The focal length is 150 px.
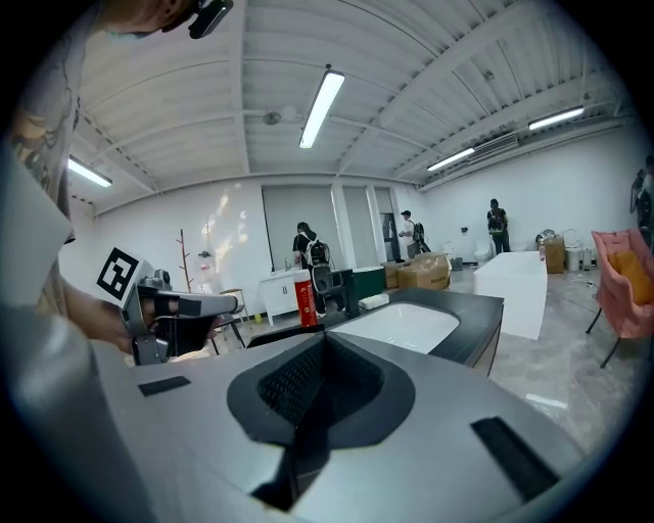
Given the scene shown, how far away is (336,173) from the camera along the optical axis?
3262mm

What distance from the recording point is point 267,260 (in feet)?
9.317

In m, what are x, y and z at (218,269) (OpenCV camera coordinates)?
(-1.965, 0.198, 2.470)

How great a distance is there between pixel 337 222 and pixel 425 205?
3.152 meters

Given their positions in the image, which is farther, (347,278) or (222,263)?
(222,263)

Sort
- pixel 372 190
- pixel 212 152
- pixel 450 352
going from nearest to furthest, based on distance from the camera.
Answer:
pixel 450 352
pixel 212 152
pixel 372 190

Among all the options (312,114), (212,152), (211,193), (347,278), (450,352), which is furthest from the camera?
(211,193)

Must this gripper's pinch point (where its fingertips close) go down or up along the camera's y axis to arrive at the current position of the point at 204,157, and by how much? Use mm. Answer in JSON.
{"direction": "up", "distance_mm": 1769}

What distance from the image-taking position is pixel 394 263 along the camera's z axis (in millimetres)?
3238

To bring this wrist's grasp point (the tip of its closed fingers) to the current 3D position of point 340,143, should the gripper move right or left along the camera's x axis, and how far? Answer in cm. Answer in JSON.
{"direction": "right", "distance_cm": 27.5}

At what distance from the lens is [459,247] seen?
11.576 feet

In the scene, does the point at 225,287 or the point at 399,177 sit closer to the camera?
the point at 225,287

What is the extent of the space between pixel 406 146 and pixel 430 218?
252.7 centimetres

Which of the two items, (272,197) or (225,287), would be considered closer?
(225,287)

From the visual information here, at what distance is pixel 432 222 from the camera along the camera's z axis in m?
4.192

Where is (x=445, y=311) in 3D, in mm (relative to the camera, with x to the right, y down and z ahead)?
(412, 184, 445)

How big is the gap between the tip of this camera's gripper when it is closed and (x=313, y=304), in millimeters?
431

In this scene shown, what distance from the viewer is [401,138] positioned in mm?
2142

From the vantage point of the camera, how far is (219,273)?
8.104ft

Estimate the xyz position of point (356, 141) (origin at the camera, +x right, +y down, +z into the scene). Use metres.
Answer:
(0.551, -2.179, 2.452)

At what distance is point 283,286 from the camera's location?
2470 millimetres

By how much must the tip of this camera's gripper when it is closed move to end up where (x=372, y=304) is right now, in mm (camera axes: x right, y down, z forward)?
(196, 139, 502)

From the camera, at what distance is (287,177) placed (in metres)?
3.061

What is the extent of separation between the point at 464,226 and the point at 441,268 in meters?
2.189

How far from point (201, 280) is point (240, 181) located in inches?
80.92

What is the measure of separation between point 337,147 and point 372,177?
1355mm

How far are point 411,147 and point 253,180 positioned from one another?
339.4 cm
